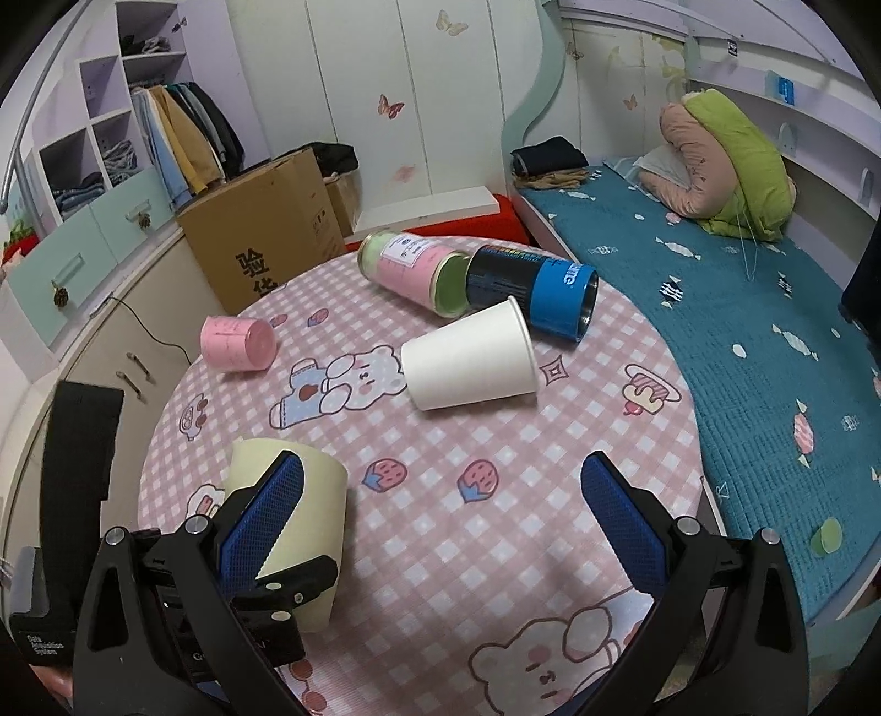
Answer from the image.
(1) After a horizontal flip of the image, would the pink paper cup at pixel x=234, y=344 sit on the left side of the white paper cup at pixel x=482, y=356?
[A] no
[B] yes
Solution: [A] no
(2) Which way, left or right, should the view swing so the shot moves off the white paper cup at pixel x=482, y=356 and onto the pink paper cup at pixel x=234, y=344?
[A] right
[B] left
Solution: [B] left
